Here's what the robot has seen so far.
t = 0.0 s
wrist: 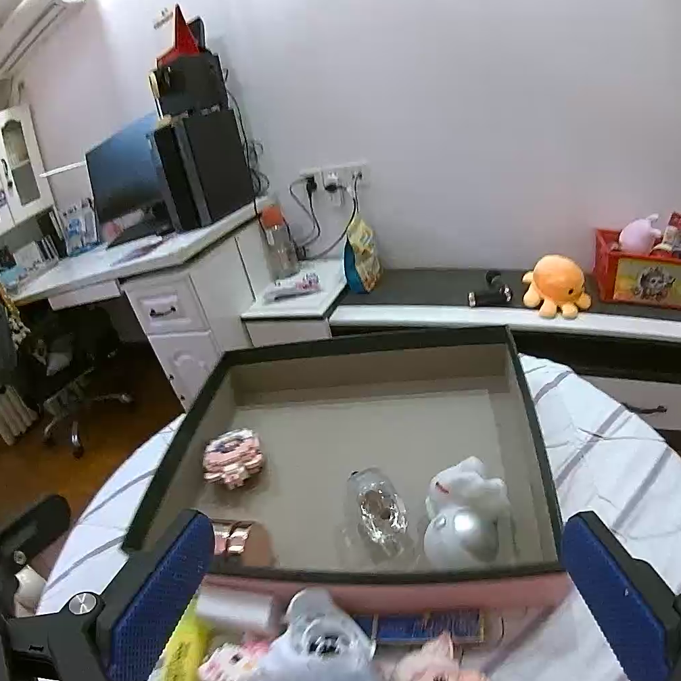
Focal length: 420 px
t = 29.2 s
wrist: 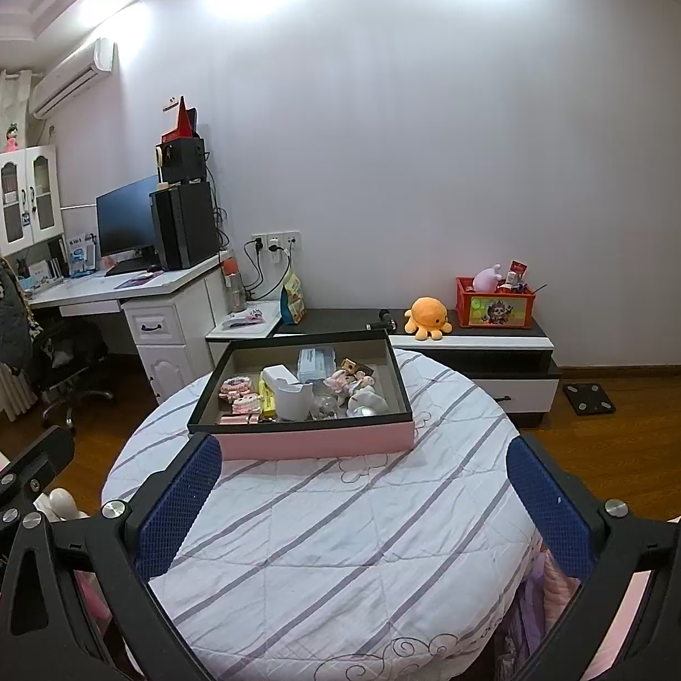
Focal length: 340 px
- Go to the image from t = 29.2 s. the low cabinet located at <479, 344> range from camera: 127.9 centimetres
